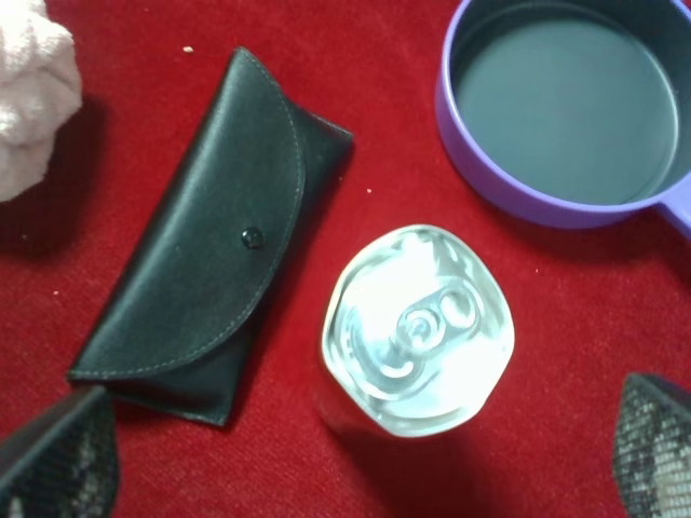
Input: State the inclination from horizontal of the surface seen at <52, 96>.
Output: 77°.
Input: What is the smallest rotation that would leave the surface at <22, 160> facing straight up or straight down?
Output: 89°.
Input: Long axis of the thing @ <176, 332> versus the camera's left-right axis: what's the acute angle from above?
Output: 68°.
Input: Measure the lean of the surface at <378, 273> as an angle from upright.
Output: 79°.
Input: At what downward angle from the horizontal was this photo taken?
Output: 74°.
